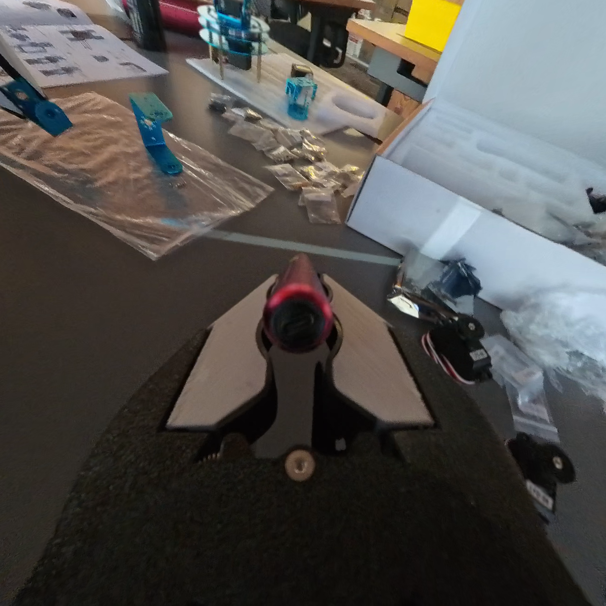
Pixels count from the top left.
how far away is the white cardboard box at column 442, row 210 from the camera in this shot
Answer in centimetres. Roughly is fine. 25 cm.
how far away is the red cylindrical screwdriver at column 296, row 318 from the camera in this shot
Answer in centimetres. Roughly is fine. 8 cm.
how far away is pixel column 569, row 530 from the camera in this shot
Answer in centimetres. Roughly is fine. 17 cm.
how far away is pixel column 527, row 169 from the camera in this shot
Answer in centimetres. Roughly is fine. 35 cm.
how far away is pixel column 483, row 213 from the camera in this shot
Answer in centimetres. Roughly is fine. 23 cm.
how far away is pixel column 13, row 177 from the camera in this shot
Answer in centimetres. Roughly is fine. 25 cm.
